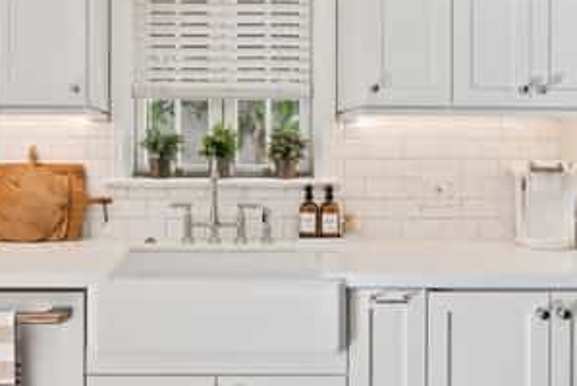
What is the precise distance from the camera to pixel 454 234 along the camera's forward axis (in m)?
3.04

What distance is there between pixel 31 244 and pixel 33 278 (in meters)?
0.66

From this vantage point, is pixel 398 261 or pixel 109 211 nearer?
pixel 398 261

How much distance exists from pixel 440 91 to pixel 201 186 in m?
0.99

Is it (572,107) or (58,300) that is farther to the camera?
(572,107)

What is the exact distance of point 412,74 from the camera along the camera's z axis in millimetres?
2622

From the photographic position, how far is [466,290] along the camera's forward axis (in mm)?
2291

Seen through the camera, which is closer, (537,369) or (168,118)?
(537,369)

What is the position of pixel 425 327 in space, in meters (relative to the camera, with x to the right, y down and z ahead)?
(0.40, 0.40, 2.28)

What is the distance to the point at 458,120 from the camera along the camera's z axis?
3010mm

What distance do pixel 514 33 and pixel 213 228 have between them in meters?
1.30

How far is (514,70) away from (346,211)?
835 millimetres

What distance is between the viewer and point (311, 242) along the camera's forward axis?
9.53 ft

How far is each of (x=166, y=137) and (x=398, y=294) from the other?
1176 mm

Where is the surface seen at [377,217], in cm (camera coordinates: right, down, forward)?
(35, 9, 302)

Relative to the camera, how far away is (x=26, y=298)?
2.15 metres

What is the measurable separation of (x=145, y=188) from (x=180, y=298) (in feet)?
2.85

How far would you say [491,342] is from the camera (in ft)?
7.54

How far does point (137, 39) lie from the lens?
290 cm

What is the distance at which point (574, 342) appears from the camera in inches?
91.3

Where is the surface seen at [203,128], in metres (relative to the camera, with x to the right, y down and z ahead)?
(-0.36, -0.27, 3.05)
